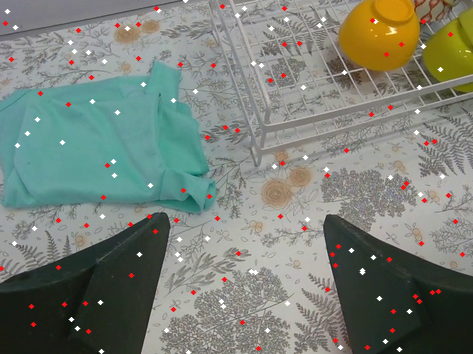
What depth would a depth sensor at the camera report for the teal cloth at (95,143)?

16.0 inches

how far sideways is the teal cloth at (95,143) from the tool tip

7.9 inches left

